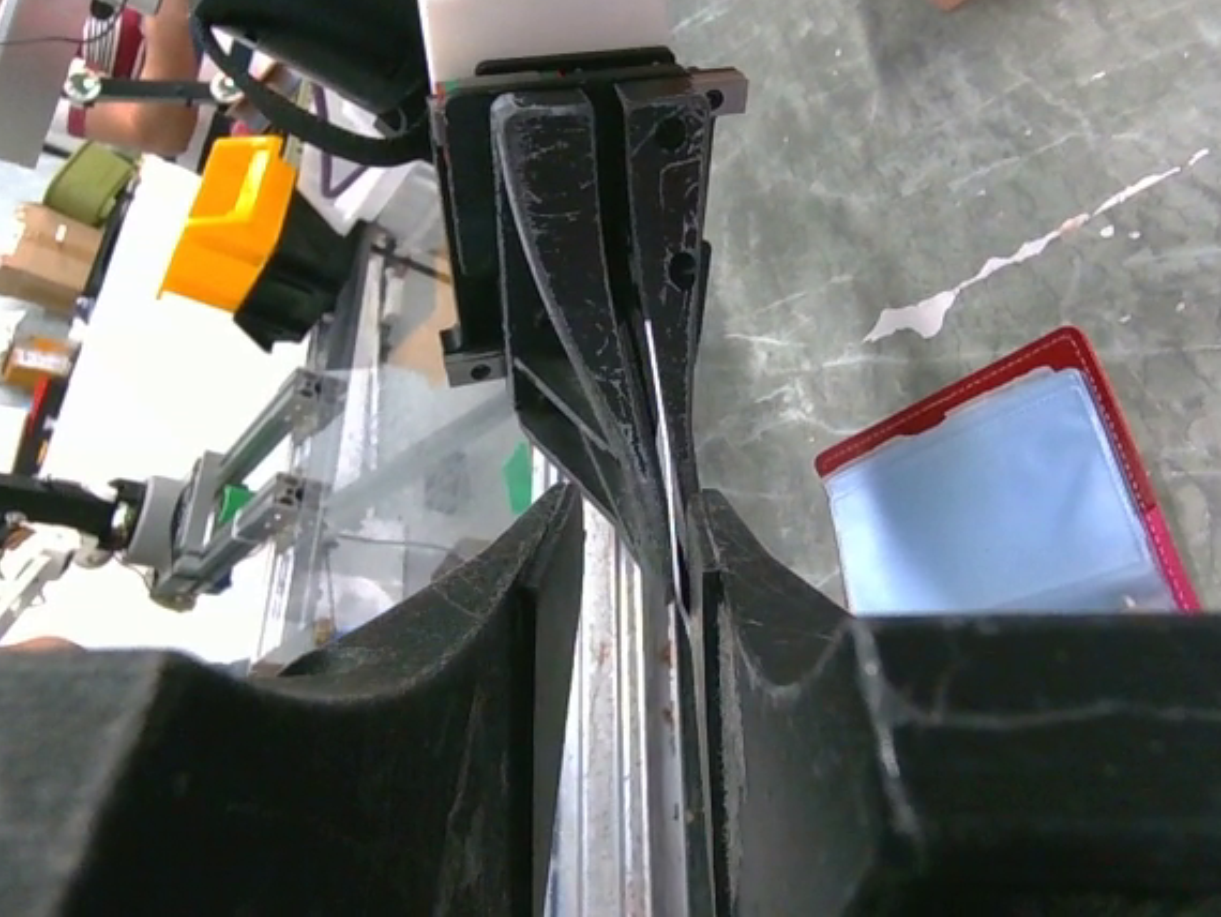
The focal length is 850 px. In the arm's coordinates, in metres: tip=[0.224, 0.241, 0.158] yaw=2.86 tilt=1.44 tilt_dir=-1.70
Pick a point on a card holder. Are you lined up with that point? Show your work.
Card holder: at (997, 498)
Going straight down, the gripper lands at: (1058, 618)
Error right in the image ≈ -0.005 m
Error up in the image ≈ 0.035 m
Image right, in the arm's axes = (cos(yaw), sin(yaw)) = (cos(2.86), sin(2.86)) = (-0.961, 0.278)
Image up, in the arm's axes = (-sin(yaw), cos(yaw)) = (-0.278, -0.961)
Move = error right × image right + error up × image up = -0.005 × (-0.961, 0.278) + 0.035 × (-0.278, -0.961) = (-0.005, -0.035) m
New position = tip + move = (0.224, 0.241) + (-0.005, -0.035) = (0.219, 0.206) m
Distance to move = √((-0.005)² + (-0.035)²) = 0.035 m
Lined up (within 0.02 m)? 0.035 ≥ 0.02, so no
